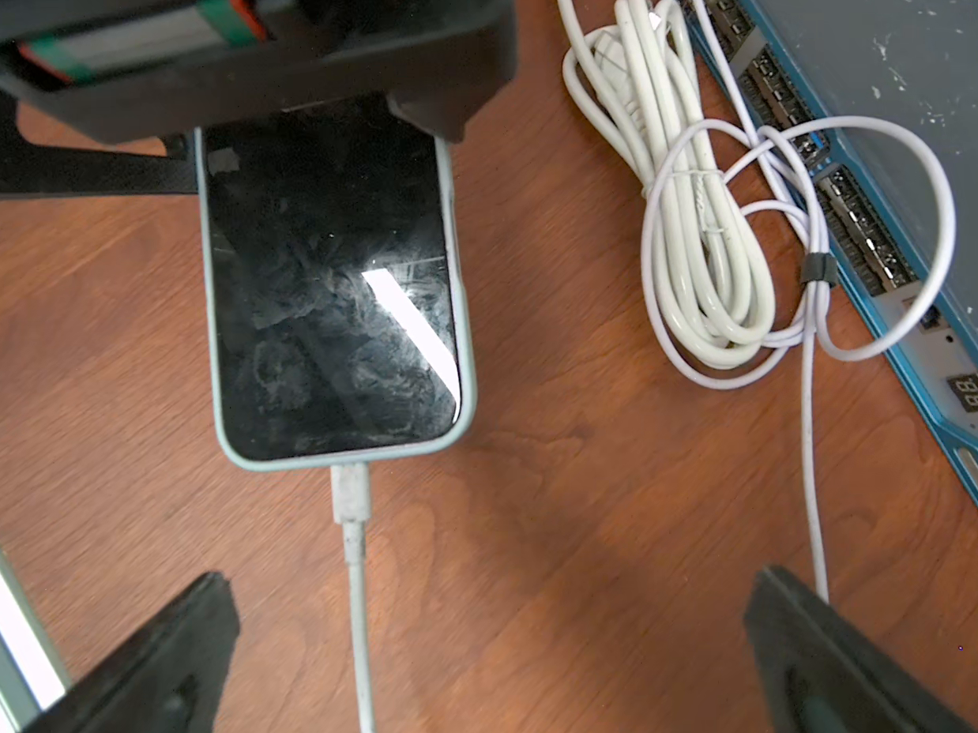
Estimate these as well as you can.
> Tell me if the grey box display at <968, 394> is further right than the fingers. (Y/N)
Y.
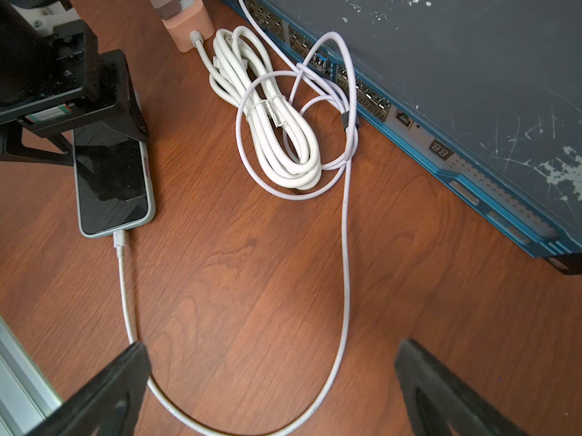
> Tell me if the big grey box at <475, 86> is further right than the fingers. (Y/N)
Y.
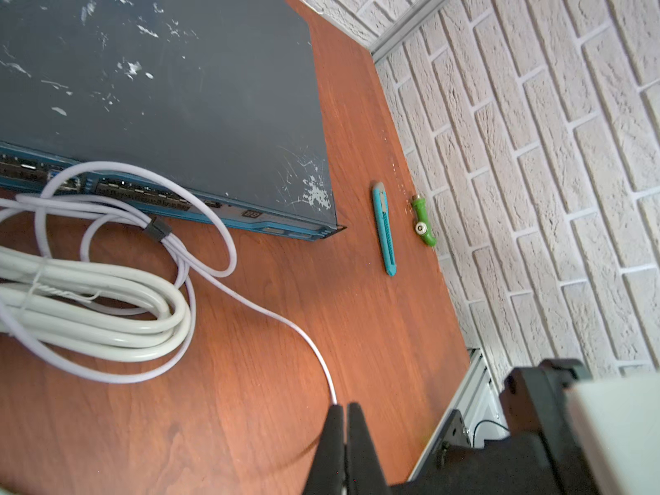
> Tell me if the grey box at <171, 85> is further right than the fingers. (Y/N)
N.
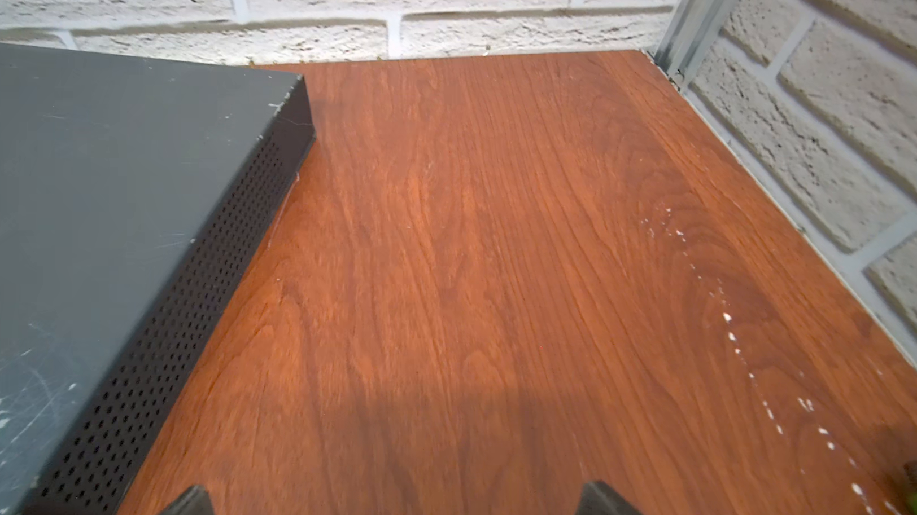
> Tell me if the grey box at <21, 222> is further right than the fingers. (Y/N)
N.
